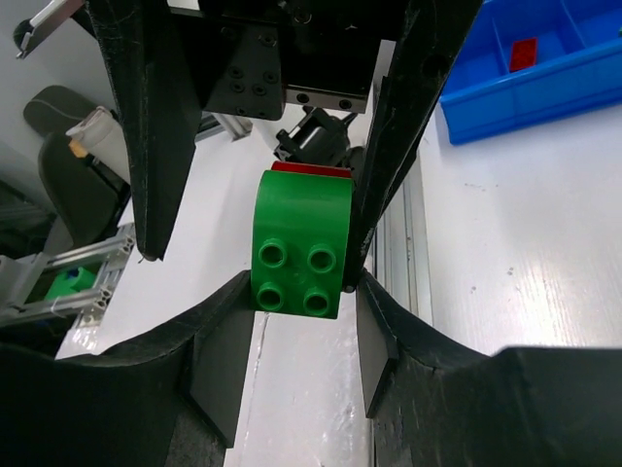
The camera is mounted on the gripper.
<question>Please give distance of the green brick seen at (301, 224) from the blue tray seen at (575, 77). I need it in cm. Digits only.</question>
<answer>45.0</answer>
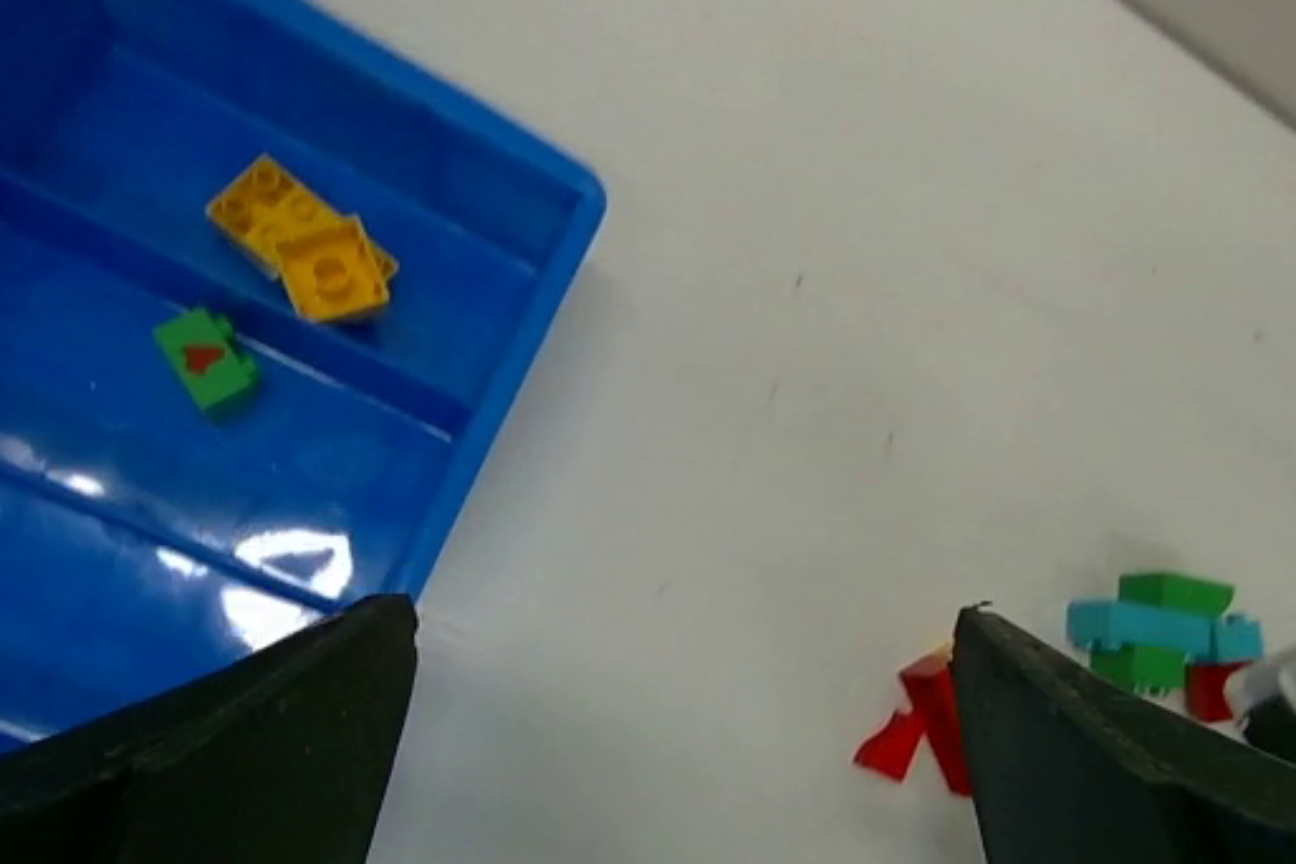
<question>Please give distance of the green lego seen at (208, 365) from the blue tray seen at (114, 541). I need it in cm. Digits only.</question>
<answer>7.4</answer>
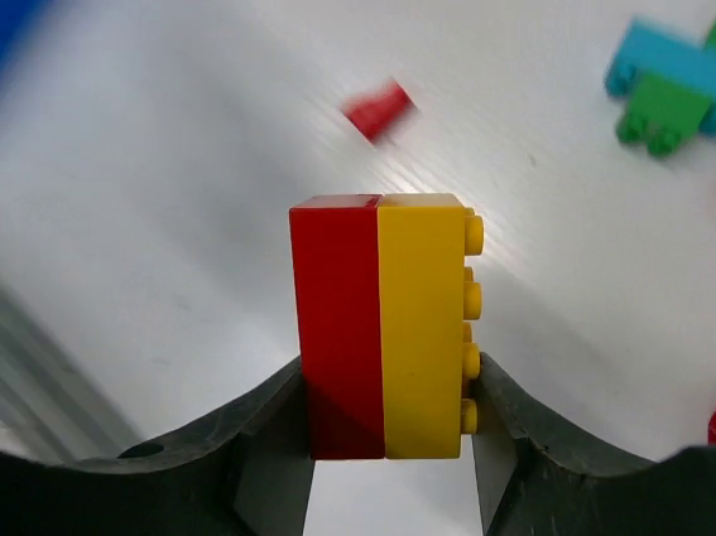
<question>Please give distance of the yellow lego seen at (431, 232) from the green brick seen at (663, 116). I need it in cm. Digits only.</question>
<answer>17.4</answer>
